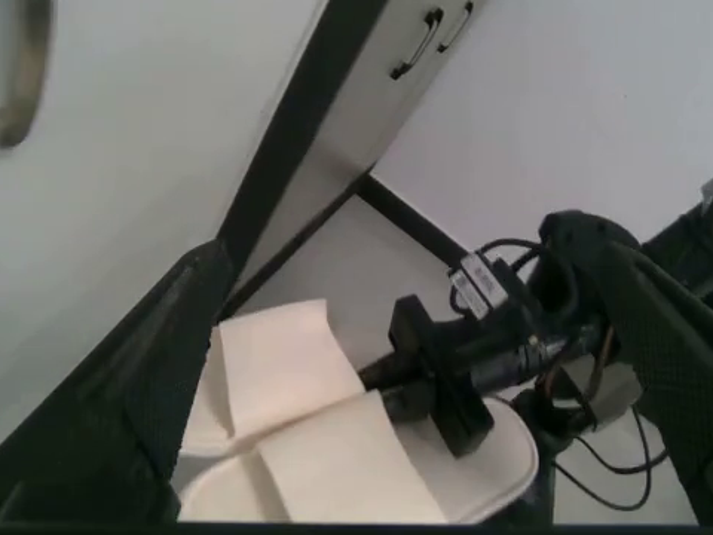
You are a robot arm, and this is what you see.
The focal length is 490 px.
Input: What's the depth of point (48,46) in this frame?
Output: 0.191 m.
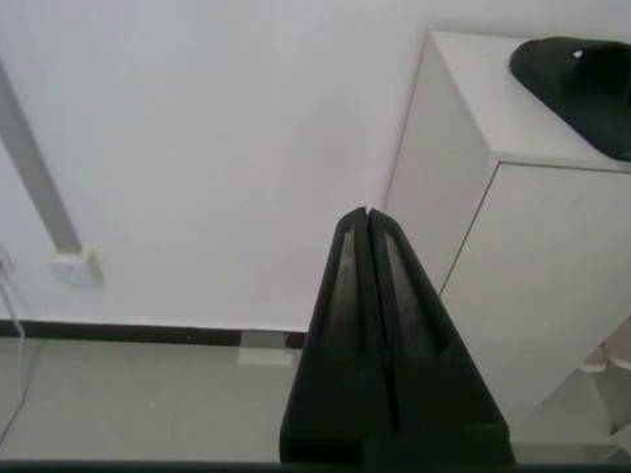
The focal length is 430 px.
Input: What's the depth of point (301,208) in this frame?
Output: 0.728 m.
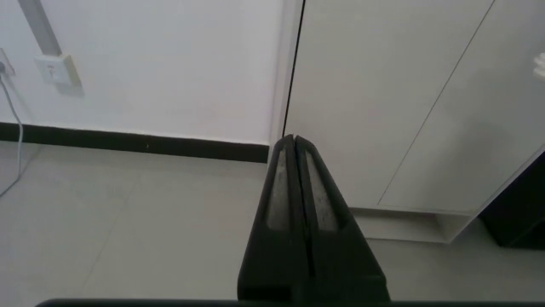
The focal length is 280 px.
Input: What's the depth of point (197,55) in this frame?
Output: 0.685 m.
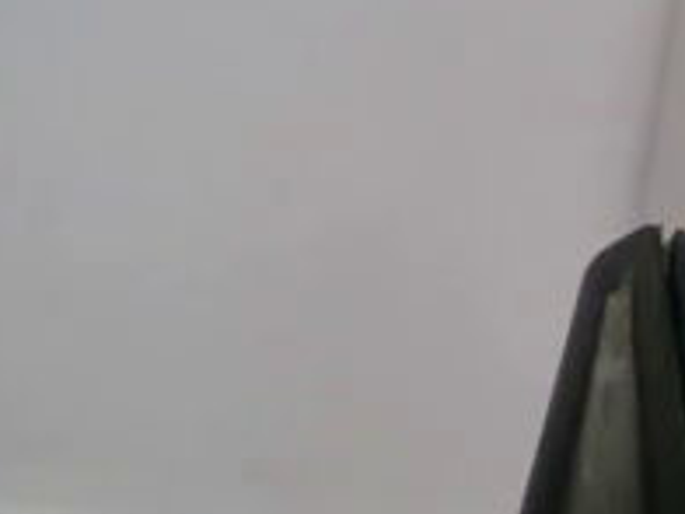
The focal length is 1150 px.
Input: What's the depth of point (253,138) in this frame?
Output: 0.735 m.
